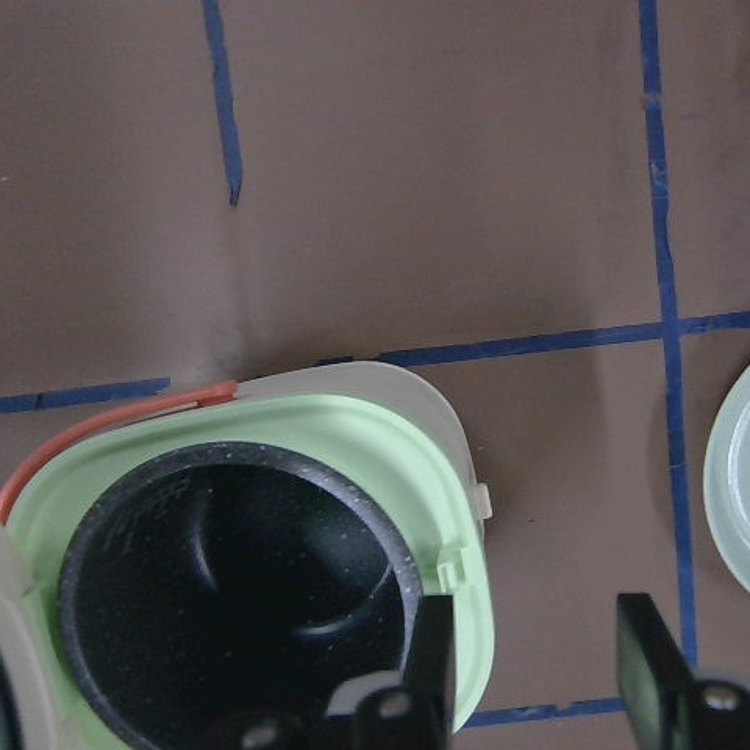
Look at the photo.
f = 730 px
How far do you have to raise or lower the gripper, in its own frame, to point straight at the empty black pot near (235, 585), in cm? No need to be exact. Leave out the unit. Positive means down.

8

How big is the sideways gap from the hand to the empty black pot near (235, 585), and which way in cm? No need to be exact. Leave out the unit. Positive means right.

-14

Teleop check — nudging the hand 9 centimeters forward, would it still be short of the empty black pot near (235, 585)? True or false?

true

